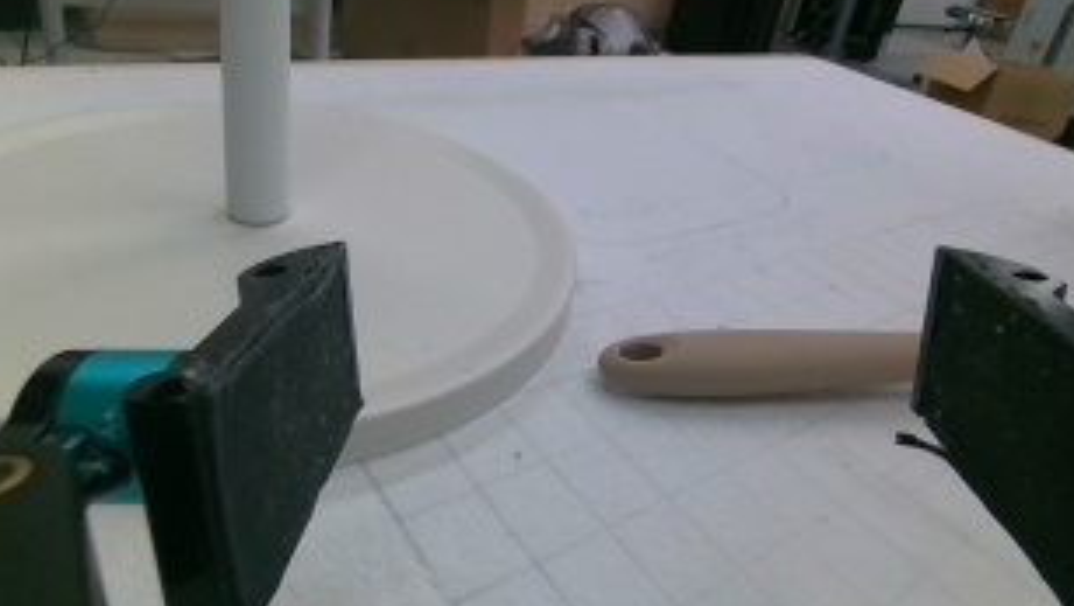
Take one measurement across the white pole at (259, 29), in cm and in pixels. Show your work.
True span ≈ 1.8 cm
Opposite edges: (222, 29), (288, 29)
Span in pixels = 288 - 222 = 66 px
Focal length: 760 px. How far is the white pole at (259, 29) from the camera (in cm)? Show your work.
Depth = focal length * true span / span in pixels = 760 * 1.8 / 66 = 20.7 cm
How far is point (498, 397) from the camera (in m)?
0.202
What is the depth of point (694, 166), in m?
0.392
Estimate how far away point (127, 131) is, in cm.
28.3
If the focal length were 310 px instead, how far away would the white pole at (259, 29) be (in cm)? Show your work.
Depth = focal length * true span / span in pixels = 310 * 1.8 / 66 = 8.5 cm
